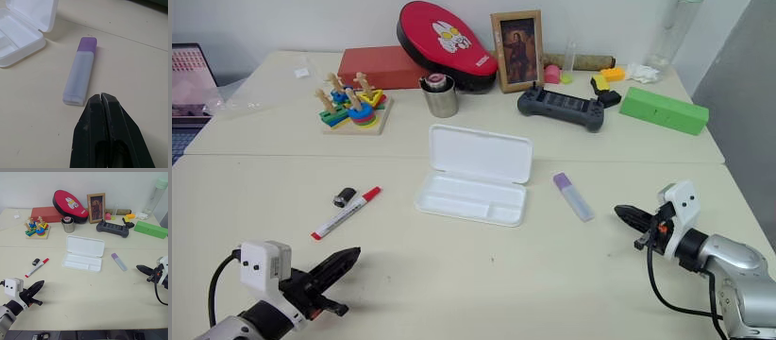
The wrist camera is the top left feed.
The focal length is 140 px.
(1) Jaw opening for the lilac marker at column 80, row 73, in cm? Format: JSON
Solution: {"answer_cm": 2.6}
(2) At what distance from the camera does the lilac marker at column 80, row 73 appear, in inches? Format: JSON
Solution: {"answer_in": 6.8}
